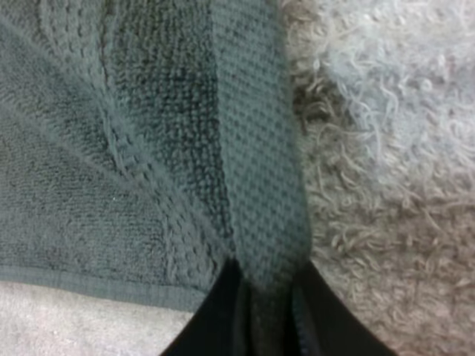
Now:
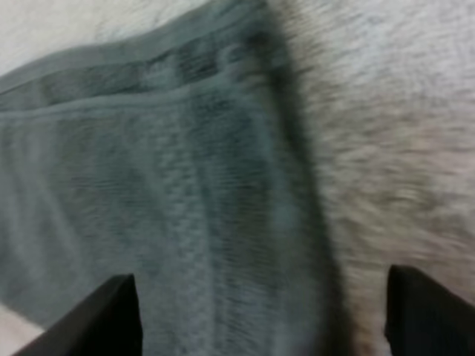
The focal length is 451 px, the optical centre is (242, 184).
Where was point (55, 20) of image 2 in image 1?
out of view
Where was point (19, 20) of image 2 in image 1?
out of view
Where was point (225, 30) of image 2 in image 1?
out of view
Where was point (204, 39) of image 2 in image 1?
out of view
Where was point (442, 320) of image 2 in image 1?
on the gripper
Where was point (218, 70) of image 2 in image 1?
out of view
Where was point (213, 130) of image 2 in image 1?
out of view
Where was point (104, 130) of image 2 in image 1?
out of view
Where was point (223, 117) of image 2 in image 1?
out of view
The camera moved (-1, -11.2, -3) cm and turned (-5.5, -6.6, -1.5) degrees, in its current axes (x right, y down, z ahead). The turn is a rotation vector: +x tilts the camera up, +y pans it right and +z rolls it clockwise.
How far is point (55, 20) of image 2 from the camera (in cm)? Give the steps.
In image 1: out of view, so can't triangulate
Depth ≈ 20.8 cm
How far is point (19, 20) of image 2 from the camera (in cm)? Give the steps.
In image 1: out of view, so can't triangulate
Depth ≈ 23.4 cm
